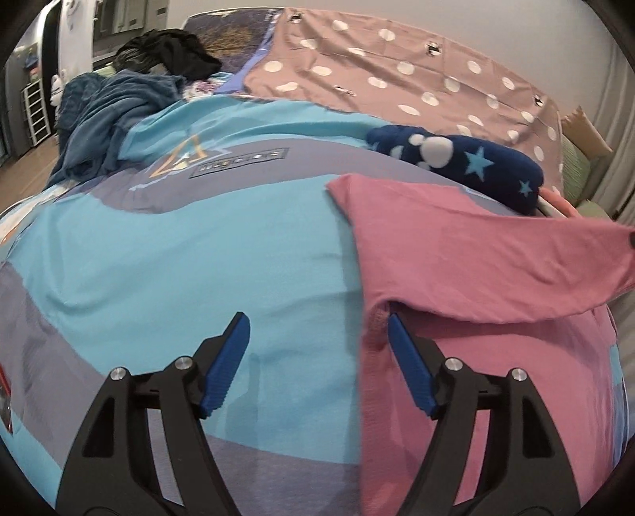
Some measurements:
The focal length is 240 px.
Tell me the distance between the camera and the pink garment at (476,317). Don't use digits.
Five inches
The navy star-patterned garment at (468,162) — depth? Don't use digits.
Thirteen inches
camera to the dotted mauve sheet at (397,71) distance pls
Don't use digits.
Twenty-seven inches
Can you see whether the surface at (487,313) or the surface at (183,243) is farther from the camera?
The surface at (183,243)
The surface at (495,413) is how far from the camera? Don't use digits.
Two inches
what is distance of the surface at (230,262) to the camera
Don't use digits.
Seven inches
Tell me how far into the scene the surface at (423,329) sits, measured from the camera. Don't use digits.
Five inches
